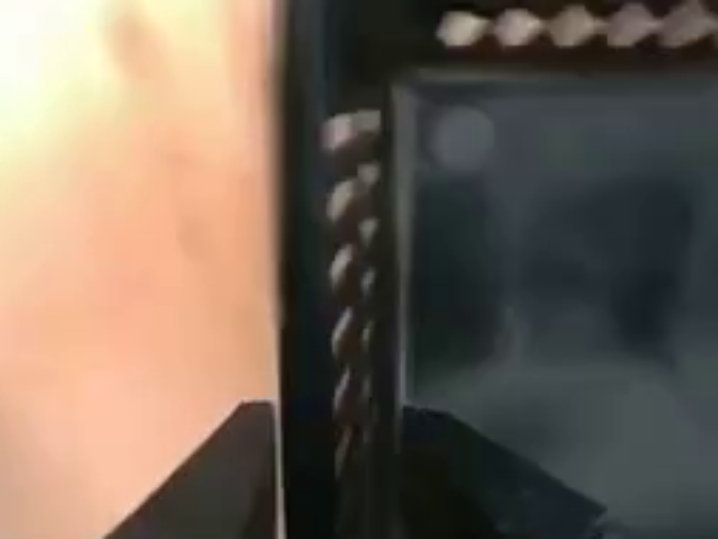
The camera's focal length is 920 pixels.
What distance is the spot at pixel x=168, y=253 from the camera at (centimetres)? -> That's 15.2 cm.
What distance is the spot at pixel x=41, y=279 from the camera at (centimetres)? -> That's 15.1 cm.
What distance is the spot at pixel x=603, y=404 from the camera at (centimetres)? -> That's 15.0 cm.
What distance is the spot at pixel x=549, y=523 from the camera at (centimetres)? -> That's 7.7 cm.
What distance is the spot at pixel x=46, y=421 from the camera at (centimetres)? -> That's 15.8 cm.
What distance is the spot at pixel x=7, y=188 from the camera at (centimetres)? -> That's 14.7 cm.
